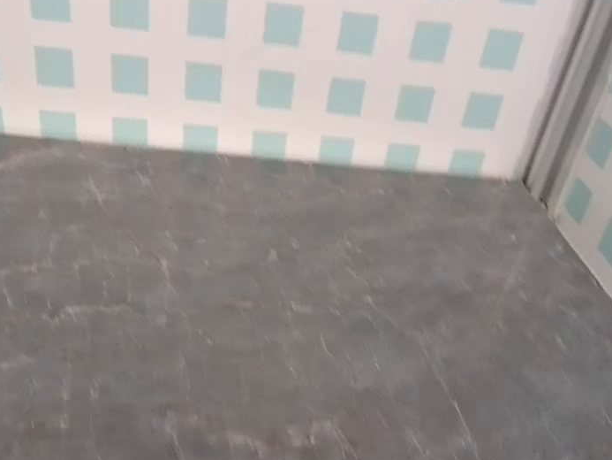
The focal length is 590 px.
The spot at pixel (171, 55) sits 47.4 centimeters from the camera.
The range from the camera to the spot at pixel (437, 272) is 38.6 centimeters.
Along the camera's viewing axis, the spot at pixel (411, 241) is 41.2 centimeters out.
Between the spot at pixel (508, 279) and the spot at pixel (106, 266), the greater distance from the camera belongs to the spot at pixel (508, 279).
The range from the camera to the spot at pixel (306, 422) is 27.5 centimeters.
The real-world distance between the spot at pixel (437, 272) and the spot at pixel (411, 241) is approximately 3.4 centimeters.
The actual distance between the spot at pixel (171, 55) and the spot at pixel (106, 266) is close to 20.4 centimeters.
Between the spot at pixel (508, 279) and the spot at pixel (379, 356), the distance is 12.4 centimeters.
